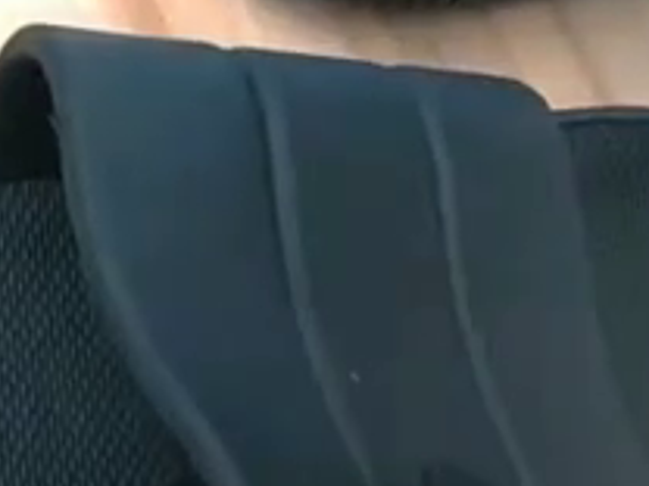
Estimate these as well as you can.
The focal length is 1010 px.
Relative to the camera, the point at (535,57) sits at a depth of 9 in.
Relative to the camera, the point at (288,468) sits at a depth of 4 in.
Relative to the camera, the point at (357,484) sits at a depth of 4 in.
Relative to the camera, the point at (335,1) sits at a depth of 8 in.
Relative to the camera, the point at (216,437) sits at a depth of 4 in.
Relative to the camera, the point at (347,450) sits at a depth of 4 in.
